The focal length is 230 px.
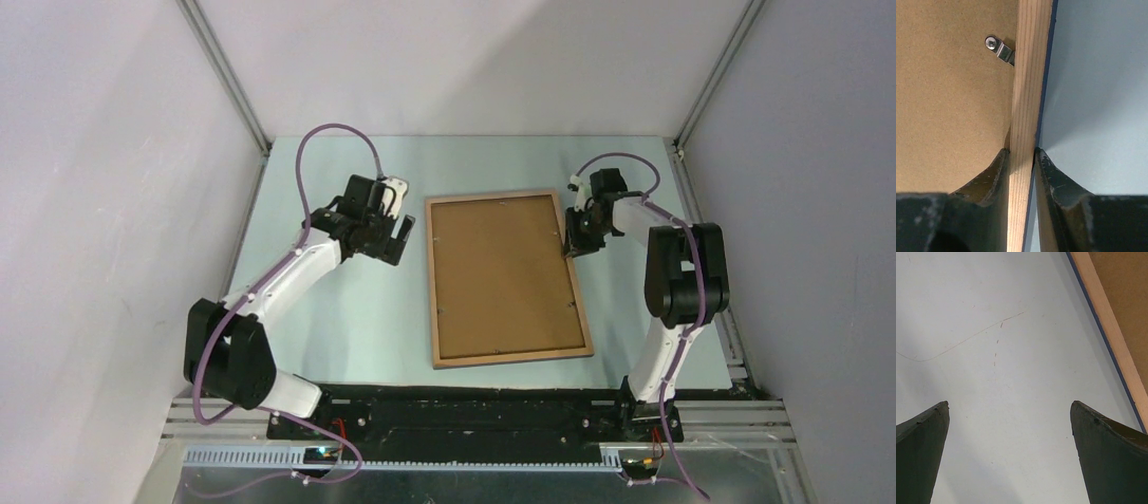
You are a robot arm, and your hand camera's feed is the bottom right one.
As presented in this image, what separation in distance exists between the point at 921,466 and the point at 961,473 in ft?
0.77

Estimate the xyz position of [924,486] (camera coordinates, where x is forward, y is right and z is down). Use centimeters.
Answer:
(10.4, -4.7, 5.1)

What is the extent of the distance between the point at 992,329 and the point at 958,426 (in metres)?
0.13

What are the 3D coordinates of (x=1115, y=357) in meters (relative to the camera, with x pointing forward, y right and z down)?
(0.240, 0.097, -0.021)

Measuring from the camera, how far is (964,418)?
0.953 feet

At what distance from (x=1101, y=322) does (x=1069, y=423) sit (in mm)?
124

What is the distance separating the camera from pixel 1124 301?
23.4cm

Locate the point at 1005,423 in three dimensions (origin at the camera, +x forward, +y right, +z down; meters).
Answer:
(0.287, -0.021, 0.058)

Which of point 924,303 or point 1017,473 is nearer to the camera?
point 924,303

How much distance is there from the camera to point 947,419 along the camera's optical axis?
0.14 m

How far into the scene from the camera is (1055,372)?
266mm

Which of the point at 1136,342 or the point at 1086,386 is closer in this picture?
the point at 1136,342

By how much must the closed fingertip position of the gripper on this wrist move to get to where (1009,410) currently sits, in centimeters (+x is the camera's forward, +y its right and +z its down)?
(13.4, -0.8, 2.1)

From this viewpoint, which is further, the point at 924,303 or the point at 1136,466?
the point at 924,303

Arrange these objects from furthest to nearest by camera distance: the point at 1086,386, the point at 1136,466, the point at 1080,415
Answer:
1. the point at 1086,386
2. the point at 1080,415
3. the point at 1136,466

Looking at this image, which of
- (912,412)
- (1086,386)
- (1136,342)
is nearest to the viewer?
(1136,342)

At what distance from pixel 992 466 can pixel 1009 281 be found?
235mm

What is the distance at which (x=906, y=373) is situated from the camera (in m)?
0.28

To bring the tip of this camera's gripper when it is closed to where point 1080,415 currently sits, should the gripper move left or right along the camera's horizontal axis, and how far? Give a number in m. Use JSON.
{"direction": "right", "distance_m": 0.042}

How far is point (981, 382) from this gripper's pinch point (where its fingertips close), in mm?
134

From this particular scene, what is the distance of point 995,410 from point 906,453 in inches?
7.78

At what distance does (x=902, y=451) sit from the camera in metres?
0.08

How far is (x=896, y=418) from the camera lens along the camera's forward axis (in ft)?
0.98

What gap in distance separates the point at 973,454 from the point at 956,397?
8.4cm

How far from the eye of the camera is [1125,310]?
236 millimetres

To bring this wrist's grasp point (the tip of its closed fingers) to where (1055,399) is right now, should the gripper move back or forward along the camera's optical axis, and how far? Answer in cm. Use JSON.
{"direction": "forward", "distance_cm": 12.5}

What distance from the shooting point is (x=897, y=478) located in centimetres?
8.0
